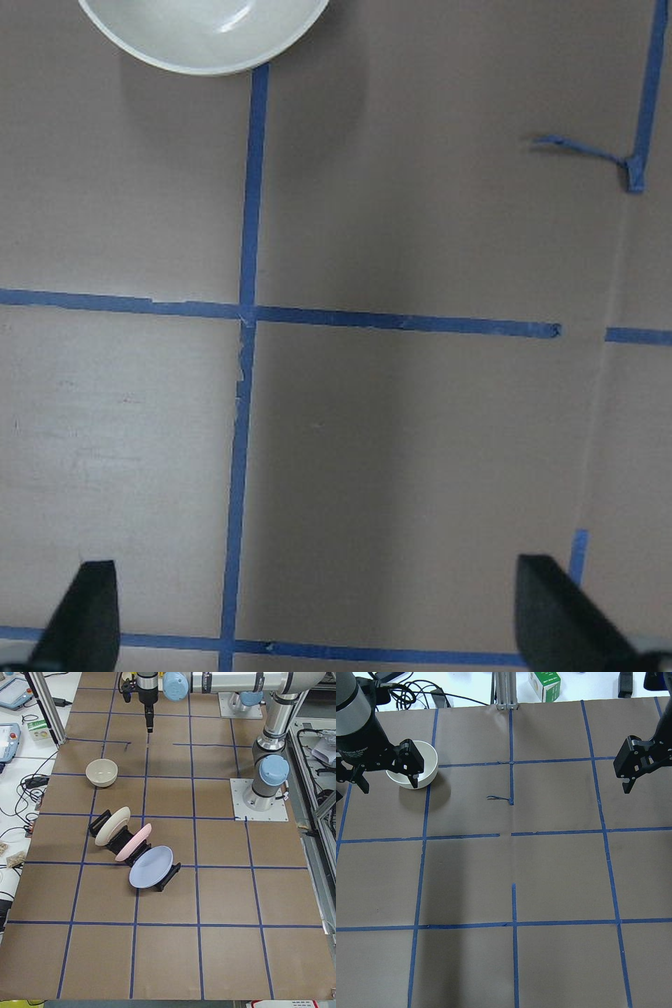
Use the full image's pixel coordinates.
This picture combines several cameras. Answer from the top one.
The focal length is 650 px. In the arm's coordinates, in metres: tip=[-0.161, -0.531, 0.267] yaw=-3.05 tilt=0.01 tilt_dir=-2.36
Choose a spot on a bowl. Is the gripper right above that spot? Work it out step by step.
Bowl: at (201, 30)
Spot straight below the gripper: (279, 380)
Gap right in the picture ≈ -0.044 m
Gap up in the picture ≈ 0.219 m
Picture right, in the arm's axes = (cos(yaw), sin(yaw)) = (cos(-3.05), sin(-3.05)) = (-0.996, -0.091)
Picture up, in the arm's axes = (-sin(yaw), cos(yaw)) = (0.091, -0.996)
Move = gap right × picture right + gap up × picture up = -0.044 × (-0.996, -0.091) + 0.219 × (0.091, -0.996) = (0.064, -0.214) m
Target = tip + move = (-0.161, -0.531) + (0.064, -0.214) = (-0.097, -0.745) m
Length of the move = √(0.064² + (-0.214)²) = 0.223 m
Lined up (within 0.02 m)? 0.223 ≥ 0.02, so no
